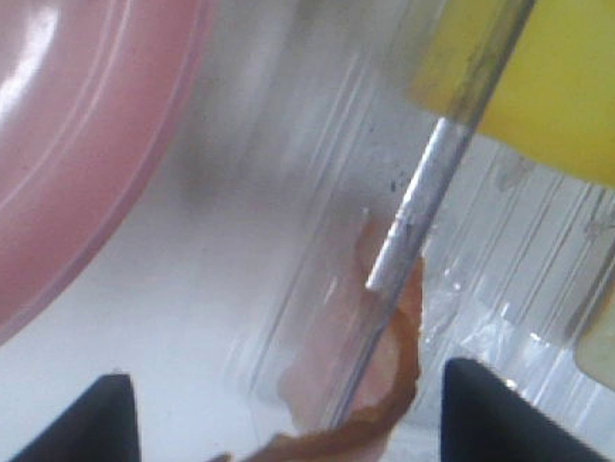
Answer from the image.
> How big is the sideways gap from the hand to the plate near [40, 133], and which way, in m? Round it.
0.05 to the left
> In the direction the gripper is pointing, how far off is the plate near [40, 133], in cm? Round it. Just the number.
4
